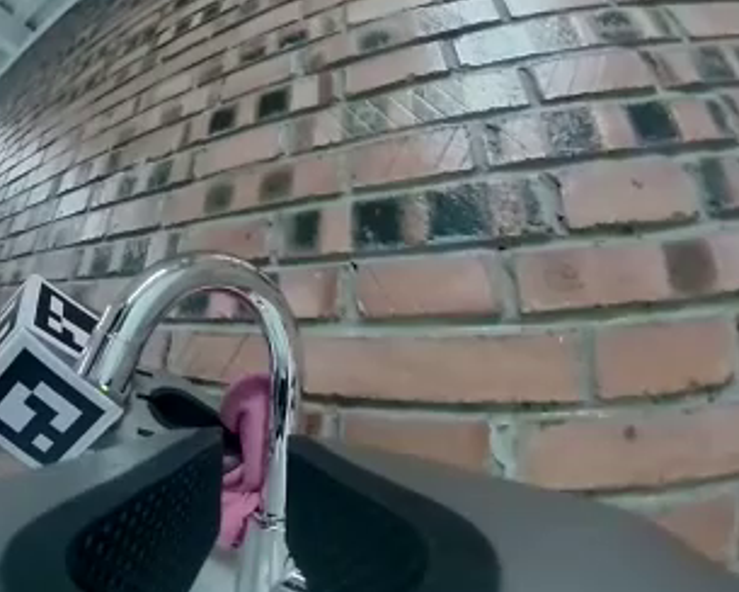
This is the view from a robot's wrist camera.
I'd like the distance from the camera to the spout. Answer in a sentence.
The spout sits 8.8 inches from the camera.

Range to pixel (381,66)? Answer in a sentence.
The camera is separated from pixel (381,66) by 14.3 inches.

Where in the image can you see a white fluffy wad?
I don't see any white fluffy wad in this image.

